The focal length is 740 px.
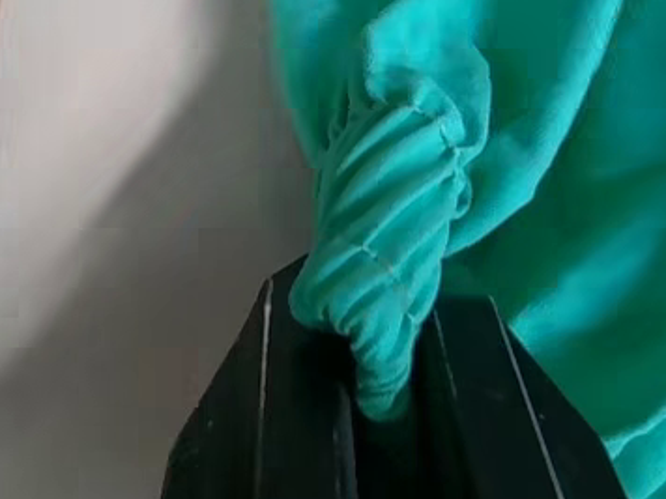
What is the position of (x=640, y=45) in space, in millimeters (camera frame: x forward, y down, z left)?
(96, -27, -41)

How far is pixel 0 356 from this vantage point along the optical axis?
0.337 feet

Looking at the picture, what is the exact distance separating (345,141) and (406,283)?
18mm

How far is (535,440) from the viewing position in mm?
66

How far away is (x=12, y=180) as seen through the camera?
0.342ft

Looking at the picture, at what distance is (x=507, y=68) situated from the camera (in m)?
0.093

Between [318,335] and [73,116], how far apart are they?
0.059 metres

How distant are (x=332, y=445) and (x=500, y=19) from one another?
0.200ft

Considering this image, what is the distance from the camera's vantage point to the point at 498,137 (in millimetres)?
92

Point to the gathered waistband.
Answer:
(386, 238)

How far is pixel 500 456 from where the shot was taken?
0.209ft

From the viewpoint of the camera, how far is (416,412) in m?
0.070

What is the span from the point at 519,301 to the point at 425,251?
0.029 m

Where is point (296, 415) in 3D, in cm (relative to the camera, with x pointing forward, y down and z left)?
(6.4, 1.4, 0.3)

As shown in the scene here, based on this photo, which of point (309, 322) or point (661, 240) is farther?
point (661, 240)

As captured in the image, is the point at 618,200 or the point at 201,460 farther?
the point at 618,200

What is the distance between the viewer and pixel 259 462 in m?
0.062
